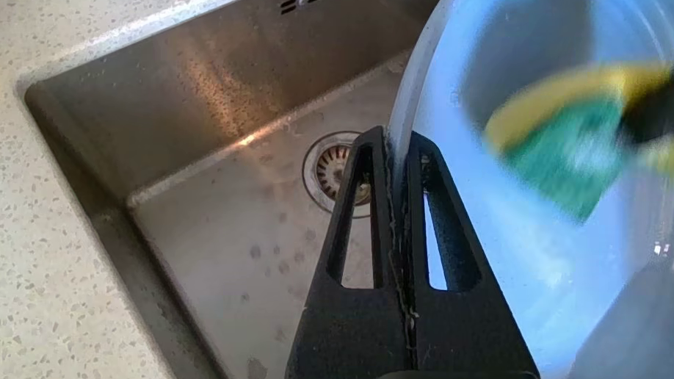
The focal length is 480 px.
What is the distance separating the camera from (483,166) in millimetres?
169

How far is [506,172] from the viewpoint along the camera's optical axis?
6.92 inches

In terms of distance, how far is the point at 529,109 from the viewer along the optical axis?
17.0 centimetres

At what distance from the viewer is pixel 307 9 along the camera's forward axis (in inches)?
18.45

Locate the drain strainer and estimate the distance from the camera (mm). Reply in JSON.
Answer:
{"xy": [329, 168], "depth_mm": 579}

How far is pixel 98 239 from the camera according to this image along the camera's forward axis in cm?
29.9

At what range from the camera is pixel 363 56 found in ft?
1.96

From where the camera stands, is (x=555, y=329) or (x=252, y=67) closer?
(x=555, y=329)

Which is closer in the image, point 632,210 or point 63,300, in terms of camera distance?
point 632,210

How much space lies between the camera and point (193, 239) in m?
0.52

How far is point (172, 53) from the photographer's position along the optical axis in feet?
1.34

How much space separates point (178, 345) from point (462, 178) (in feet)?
0.92

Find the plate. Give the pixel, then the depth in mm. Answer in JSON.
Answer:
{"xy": [554, 264], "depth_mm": 192}

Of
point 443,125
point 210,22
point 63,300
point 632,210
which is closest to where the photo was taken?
point 443,125

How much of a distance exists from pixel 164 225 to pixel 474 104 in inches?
17.10

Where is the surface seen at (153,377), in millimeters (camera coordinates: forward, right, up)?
(269, -101, -103)

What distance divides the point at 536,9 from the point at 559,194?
0.228 feet

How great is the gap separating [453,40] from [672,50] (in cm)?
11.2

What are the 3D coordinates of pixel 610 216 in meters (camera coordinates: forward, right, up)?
(0.205, 0.118, -0.011)
